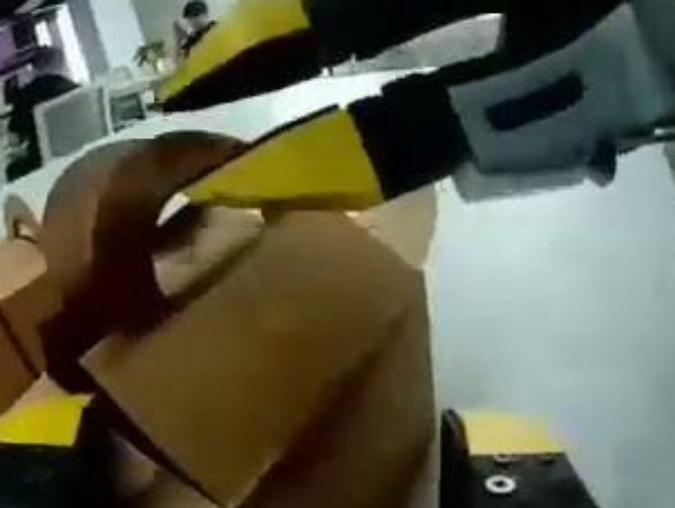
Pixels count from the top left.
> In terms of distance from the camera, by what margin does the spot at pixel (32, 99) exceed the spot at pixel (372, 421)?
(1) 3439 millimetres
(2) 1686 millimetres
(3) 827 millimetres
2
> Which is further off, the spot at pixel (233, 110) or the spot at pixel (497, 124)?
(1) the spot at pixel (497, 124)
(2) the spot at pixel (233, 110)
2
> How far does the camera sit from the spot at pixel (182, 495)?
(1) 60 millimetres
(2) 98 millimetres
2
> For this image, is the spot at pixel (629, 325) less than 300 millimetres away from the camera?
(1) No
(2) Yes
2
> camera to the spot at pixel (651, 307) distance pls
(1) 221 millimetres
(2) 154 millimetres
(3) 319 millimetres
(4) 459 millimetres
1
